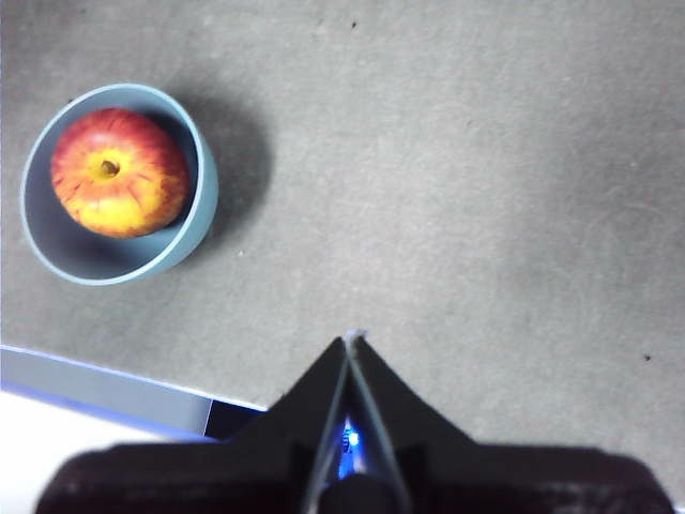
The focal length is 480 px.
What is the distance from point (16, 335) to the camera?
13.71 inches

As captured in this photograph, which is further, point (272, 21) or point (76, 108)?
point (272, 21)

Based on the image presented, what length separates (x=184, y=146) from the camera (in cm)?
31.8

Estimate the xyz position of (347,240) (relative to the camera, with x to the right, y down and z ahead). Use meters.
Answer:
(-0.002, -0.010, 0.309)

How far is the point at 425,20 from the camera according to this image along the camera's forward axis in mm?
320

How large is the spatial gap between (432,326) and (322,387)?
0.200 metres

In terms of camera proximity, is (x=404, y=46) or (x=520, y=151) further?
(x=404, y=46)

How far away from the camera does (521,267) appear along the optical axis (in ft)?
0.935

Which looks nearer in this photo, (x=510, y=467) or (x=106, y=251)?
(x=510, y=467)

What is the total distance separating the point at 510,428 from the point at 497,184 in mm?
143

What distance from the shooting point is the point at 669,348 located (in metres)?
0.264

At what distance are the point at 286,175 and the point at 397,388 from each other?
0.804ft

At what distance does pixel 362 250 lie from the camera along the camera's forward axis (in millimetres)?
306

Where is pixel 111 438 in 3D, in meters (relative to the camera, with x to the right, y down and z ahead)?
(-0.160, 0.123, 0.325)

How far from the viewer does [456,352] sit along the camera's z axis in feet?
0.936

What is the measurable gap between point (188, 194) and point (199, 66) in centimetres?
10.2

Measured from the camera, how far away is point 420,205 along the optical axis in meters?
0.303

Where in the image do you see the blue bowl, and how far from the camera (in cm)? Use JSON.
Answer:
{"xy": [201, 209], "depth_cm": 27.6}
